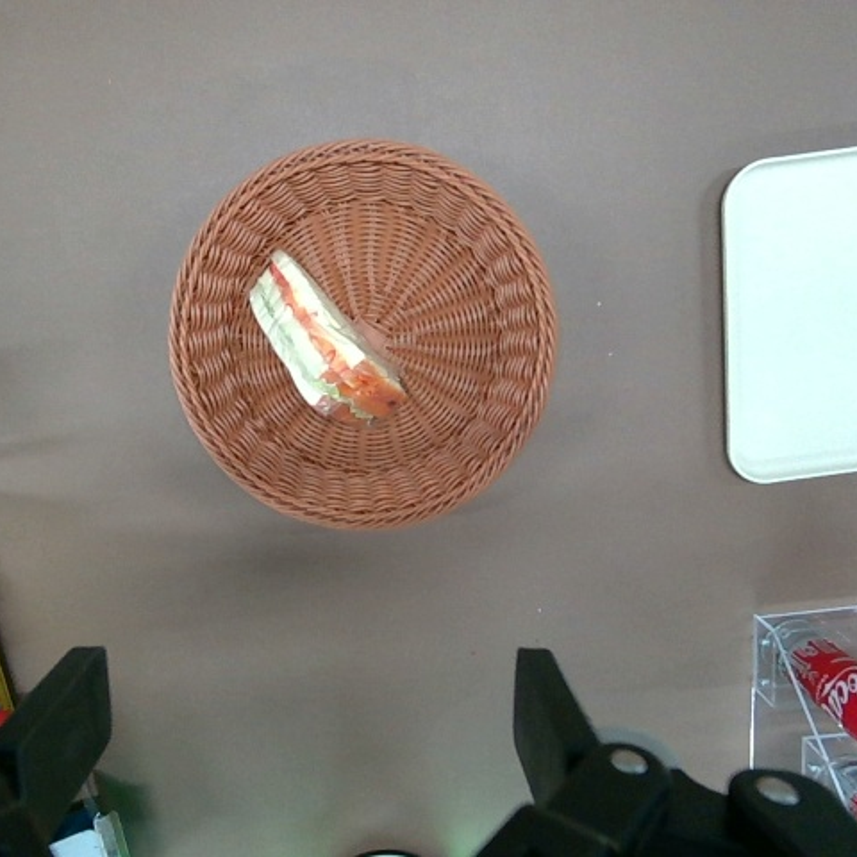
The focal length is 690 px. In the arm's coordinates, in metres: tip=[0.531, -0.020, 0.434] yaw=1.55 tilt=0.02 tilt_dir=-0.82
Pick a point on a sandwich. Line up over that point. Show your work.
Sandwich: pixel (325, 341)
Where the gripper would land: (358, 416)
Error right in the image ≈ -0.022 m
Error up in the image ≈ 0.059 m
Image right, in the arm's axes = (cos(yaw), sin(yaw)) = (cos(1.55), sin(1.55)) = (0.021, 1.000)
Image up, in the arm's axes = (-sin(yaw), cos(yaw)) = (-1.000, 0.021)
Move = error right · image right + error up · image up = -0.022 · (0.021, 1.000) + 0.059 · (-1.000, 0.021) = (-0.059, -0.021) m
Target = tip + move = (0.531, -0.020) + (-0.059, -0.021) = (0.472, -0.041) m
Length of the move = √((-0.059)² + (-0.021)²) = 0.063 m
Lined up before the move (within 0.02 m)? 0.063 ≥ 0.02, so no
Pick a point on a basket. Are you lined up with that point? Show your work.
Basket: pixel (222, 413)
Where the gripper would land: (358, 416)
Error right in the image ≈ -0.109 m
Error up in the image ≈ 0.002 m
Image right, in the arm's axes = (cos(yaw), sin(yaw)) = (cos(1.55), sin(1.55)) = (0.021, 1.000)
Image up, in the arm's axes = (-sin(yaw), cos(yaw)) = (-1.000, 0.021)
Move = error right · image right + error up · image up = -0.109 · (0.021, 1.000) + 0.002 · (-1.000, 0.021) = (-0.004, -0.109) m
Target = tip + move = (0.531, -0.020) + (-0.004, -0.109) = (0.527, -0.129) m
Length of the move = √((-0.004)² + (-0.109)²) = 0.109 m
Lined up (within 0.02 m)? 0.109 ≥ 0.02, so no
